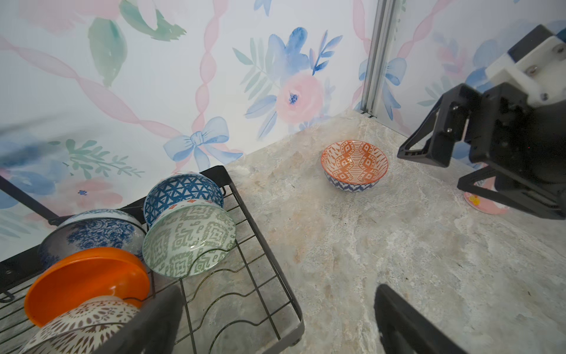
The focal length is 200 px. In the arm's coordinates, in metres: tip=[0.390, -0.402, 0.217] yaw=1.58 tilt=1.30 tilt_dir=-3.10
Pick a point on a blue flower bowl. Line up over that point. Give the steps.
Blue flower bowl: pixel (91, 229)
Going straight down, the gripper lands: below the image
Offset right in the image ≈ -0.305 m
Offset up in the image ≈ 0.149 m
Image right, in the arm's axes = (cos(yaw), sin(yaw)) = (cos(1.58), sin(1.58)) = (-0.009, 1.000)
Image up, in the arm's axes = (-sin(yaw), cos(yaw)) = (-1.000, -0.009)
Move = offset right × image right + offset up × image up = -0.305 × (-0.009, 1.000) + 0.149 × (-1.000, -0.009) = (-0.146, -0.306) m
Goal = tip + move = (0.390, -0.402) + (-0.146, -0.306) = (0.244, -0.708) m
Length of the move = √((-0.146)² + (-0.306)²) = 0.339 m
Already lined up (within 0.02 m)? 0.339 ≥ 0.02, so no
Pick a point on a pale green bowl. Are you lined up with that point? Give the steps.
Pale green bowl: pixel (189, 242)
Going straight down, the gripper lands: below the image
Offset right in the image ≈ -0.161 m
Offset up in the image ≈ 0.140 m
Image right, in the arm's axes = (cos(yaw), sin(yaw)) = (cos(1.58), sin(1.58)) = (-0.009, 1.000)
Image up, in the arm's axes = (-sin(yaw), cos(yaw)) = (-1.000, -0.009)
Move = offset right × image right + offset up × image up = -0.161 × (-0.009, 1.000) + 0.140 × (-1.000, -0.009) = (-0.139, -0.162) m
Goal = tip + move = (0.390, -0.402) + (-0.139, -0.162) = (0.251, -0.564) m
Length of the move = √((-0.139)² + (-0.162)²) = 0.213 m
Lined up (within 0.02 m)? 0.213 ≥ 0.02, so no
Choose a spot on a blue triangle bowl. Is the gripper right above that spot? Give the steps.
Blue triangle bowl: pixel (180, 191)
Going straight down, the gripper lands: below the image
Offset right in the image ≈ -0.157 m
Offset up in the image ≈ 0.179 m
Image right, in the arm's axes = (cos(yaw), sin(yaw)) = (cos(1.58), sin(1.58)) = (-0.009, 1.000)
Image up, in the arm's axes = (-sin(yaw), cos(yaw)) = (-1.000, -0.009)
Move = offset right × image right + offset up × image up = -0.157 × (-0.009, 1.000) + 0.179 × (-1.000, -0.009) = (-0.178, -0.159) m
Goal = tip + move = (0.390, -0.402) + (-0.178, -0.159) = (0.212, -0.561) m
Length of the move = √((-0.178)² + (-0.159)²) = 0.239 m
Lined up (within 0.02 m)? 0.239 ≥ 0.02, so no
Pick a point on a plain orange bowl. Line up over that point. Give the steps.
Plain orange bowl: pixel (82, 282)
Going straight down, the gripper lands: below the image
Offset right in the image ≈ -0.263 m
Offset up in the image ≈ 0.073 m
Image right, in the arm's axes = (cos(yaw), sin(yaw)) = (cos(1.58), sin(1.58)) = (-0.009, 1.000)
Image up, in the arm's axes = (-sin(yaw), cos(yaw)) = (-1.000, -0.009)
Move = offset right × image right + offset up × image up = -0.263 × (-0.009, 1.000) + 0.073 × (-1.000, -0.009) = (-0.071, -0.264) m
Goal = tip + move = (0.390, -0.402) + (-0.071, -0.264) = (0.319, -0.666) m
Length of the move = √((-0.071)² + (-0.264)²) = 0.273 m
Already lined up (within 0.02 m)? 0.273 ≥ 0.02, so no
